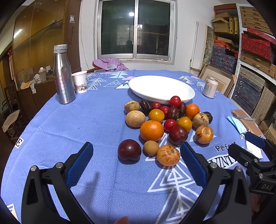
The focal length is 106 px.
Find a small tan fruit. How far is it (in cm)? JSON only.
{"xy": [150, 147], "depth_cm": 17.7}
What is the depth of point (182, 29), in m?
1.071
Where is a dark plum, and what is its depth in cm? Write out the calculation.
Position in the image: (129, 149)
Edges: (117, 150), (141, 150)
Apparent span = 141 - 117 = 24 px
Real span ≈ 3.9 cm
Depth = focal length · real span / apparent span = 106 · 3.9 / 24 = 17.2 cm
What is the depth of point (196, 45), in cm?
118.1
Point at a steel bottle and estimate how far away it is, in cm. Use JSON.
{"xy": [63, 75], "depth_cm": 27.9}
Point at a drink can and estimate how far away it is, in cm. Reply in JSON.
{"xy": [210, 87], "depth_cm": 38.5}
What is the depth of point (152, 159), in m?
0.179
